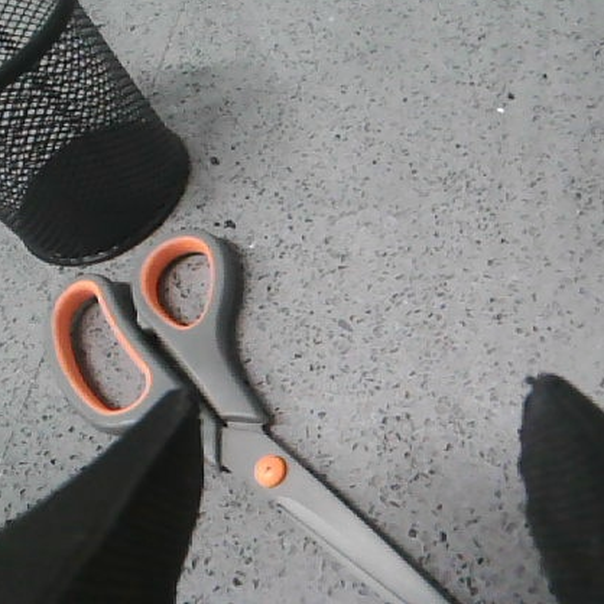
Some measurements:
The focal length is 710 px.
To bring the tool in line with the scissors handle at (116,301), nudge it left.
The fingertips would draw even with the scissors handle at (116,301) after a forward move of 0.15 meters.
